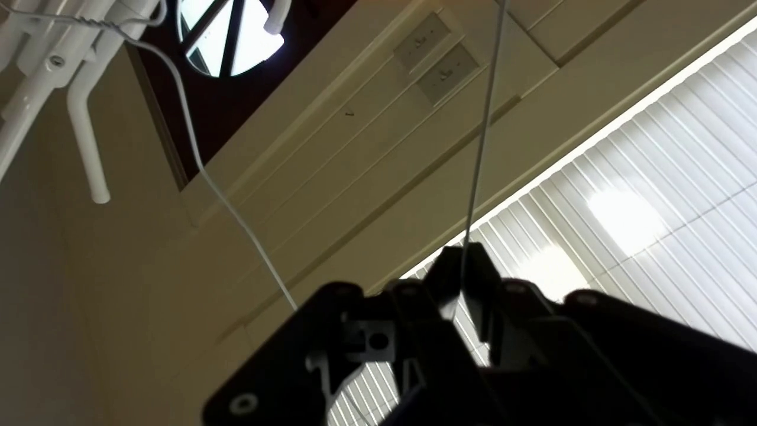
(1) how long is the bright light at [627, 216] actually, not in the image
Give it in m. Number only.
Solution: 0.101
(2) Work out how far the bright light at [627, 216] is from the camera's viewpoint. Give it in m. Number only.
Solution: 0.680
